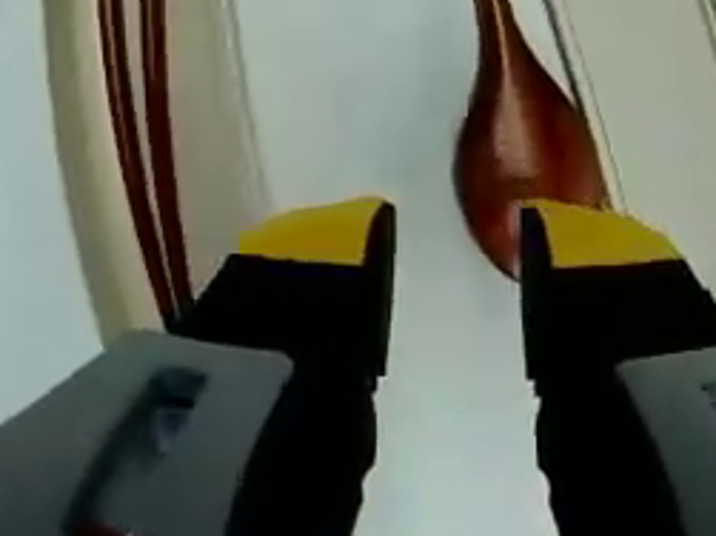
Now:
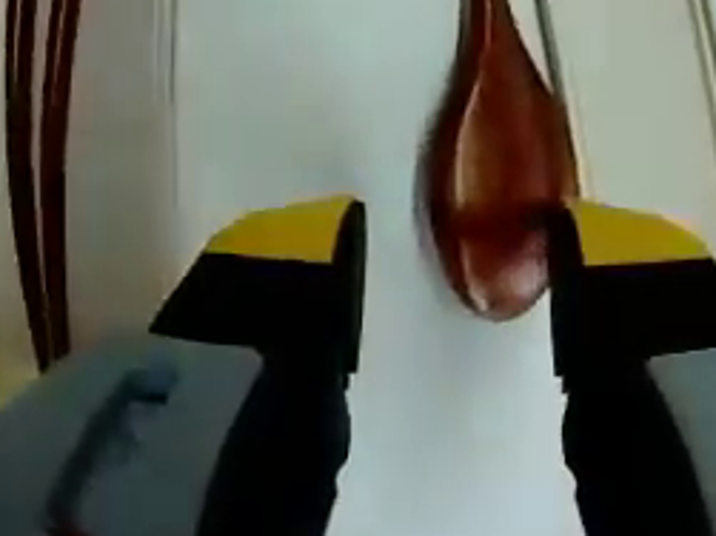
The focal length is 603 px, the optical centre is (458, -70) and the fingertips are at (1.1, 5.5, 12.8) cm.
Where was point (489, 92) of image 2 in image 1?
[505, 103]
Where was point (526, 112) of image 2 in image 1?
[539, 119]
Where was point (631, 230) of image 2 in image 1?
[600, 232]
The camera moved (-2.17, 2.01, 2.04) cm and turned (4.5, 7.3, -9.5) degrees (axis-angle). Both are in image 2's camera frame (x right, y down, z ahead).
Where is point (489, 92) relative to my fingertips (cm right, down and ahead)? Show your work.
Match in image 1: (505, 103)
Lens distortion: small
With the camera's turn undone = (505, 103) rotated by (-4.5, -7.3, 9.5) degrees = (395, 155)
Disparity in x = 395 − 489 = -94 px
Pixels from centre = 395 − 458 = -63 px
Depth = (focal length × move right − pixels from centre × move ahead) ÷ disparity = (603 × (-2.17) − (-63) × 2.04) ÷ (-94) = (-1308.51 − (-128.52)) ÷ (-94) = -1179.99 ÷ (-94) = 12.6 cm
Right of the camera = (x − centre x) × depth ÷ focal length = (489 − 458) × 12.6 ÷ 603 = 0.6 cm
Down from the camera = (y − centre y) × depth ÷ focal length = (92 − (-70)) × 12.6 ÷ 603 = 3.4 cm
Offset = (right, down, depth) − fingertips = (0.6, 3.4, 12.6) − (1.1, 5.5, 12.8) = (-0.5, -2.1, -0.2) cm
Would the fingertips close on that exact spot? no
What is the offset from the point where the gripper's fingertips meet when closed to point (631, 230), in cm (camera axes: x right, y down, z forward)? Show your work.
Match in image 1: (600, 232)
Lens distortion: large, but it mostly cancels out here
With the camera's turn undone = (600, 232) rotated by (-4.5, -7.3, 9.5) degrees = (469, 302)
Disparity in x = 469 − 631 = -162 px
Pixels from centre = 469 − 458 = 11 px
Depth = (focal length × move right − pixels from centre × move ahead) ÷ disparity = (603 × (-2.17) − 11 × 2.04) ÷ (-162) = (-1308.51 − 22.44) ÷ (-162) = -1330.95 ÷ (-162) = 8.2 cm
Right of the camera ≈ 2.7 cm
Down from the camera ≈ 4.7 cm
Offset = (right, down, depth) − fingertips = (2.7, 4.7, 8.2) − (1.1, 5.5, 12.8) = (1.6, -0.8, -4.6) cm
Would the fingertips close on that exact spot? maybe
